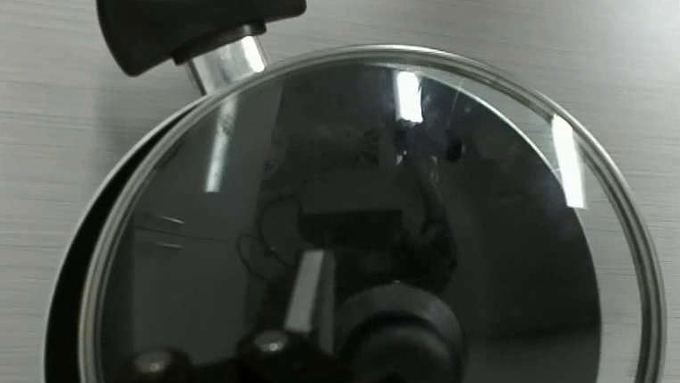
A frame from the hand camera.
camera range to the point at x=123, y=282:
11.4 inches
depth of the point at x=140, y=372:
4.2 inches
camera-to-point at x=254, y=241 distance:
11.2 inches
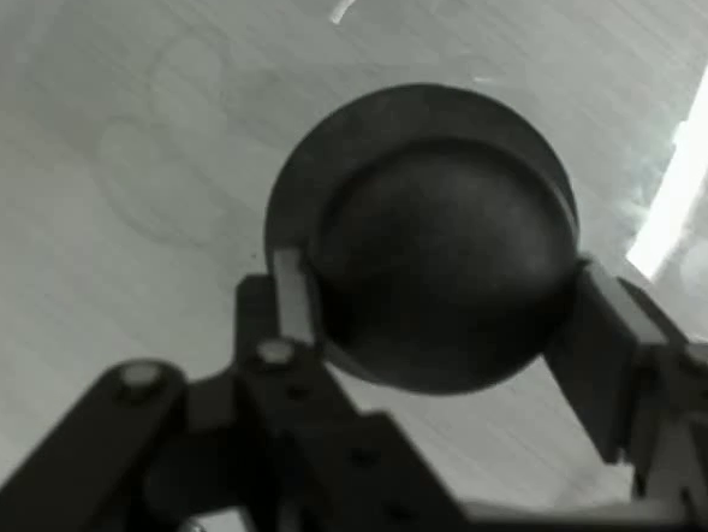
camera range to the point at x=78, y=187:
11.9 inches
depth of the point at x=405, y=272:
6.0 inches
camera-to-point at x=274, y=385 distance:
4.7 inches
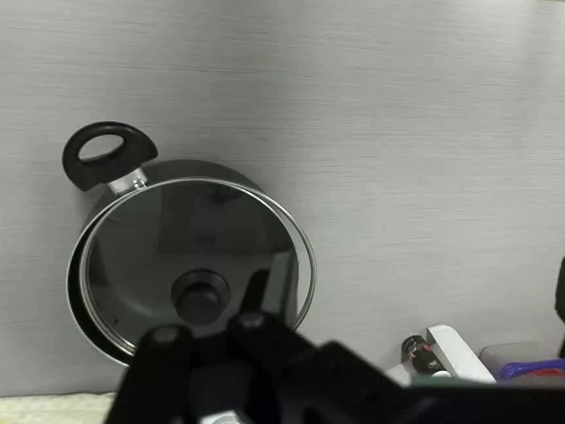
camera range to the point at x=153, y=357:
4.1 inches
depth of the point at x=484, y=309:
30.7 inches
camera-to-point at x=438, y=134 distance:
25.1 inches
